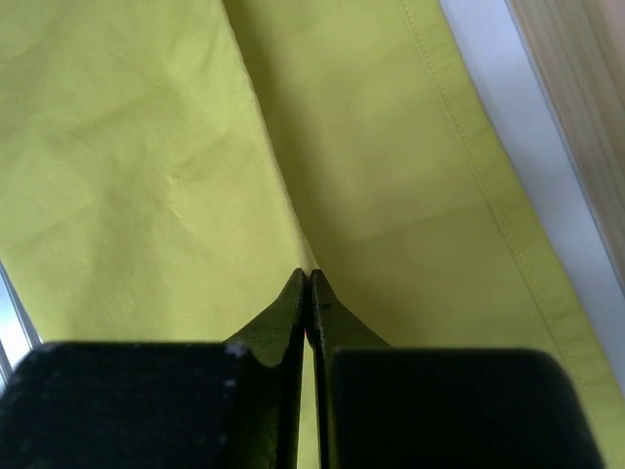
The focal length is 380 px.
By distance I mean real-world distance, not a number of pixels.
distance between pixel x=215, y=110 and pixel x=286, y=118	3.1 cm
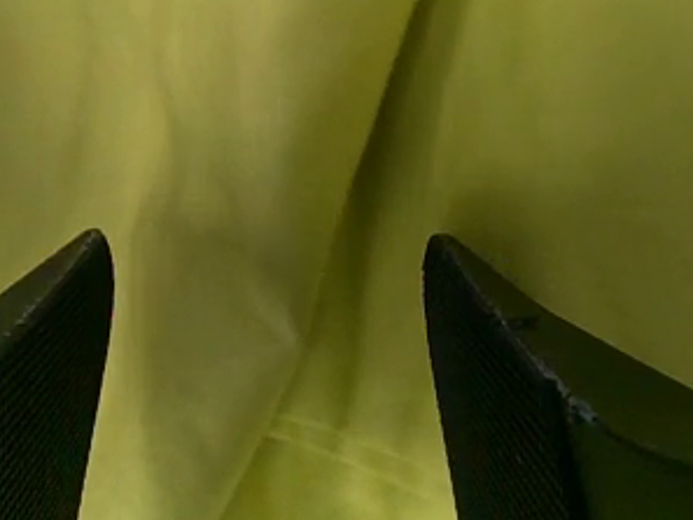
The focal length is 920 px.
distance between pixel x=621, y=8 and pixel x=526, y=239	3.8 cm
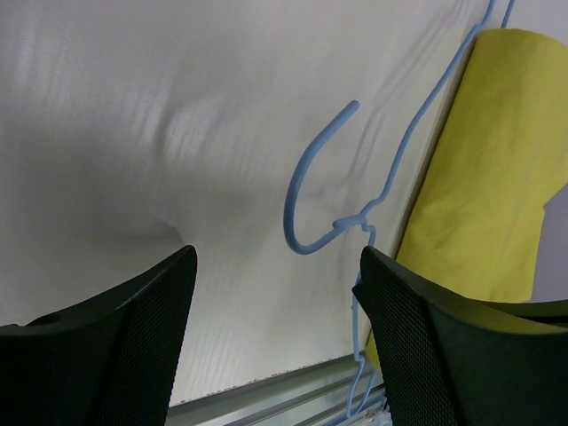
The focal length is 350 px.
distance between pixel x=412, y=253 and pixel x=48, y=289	24.4 cm
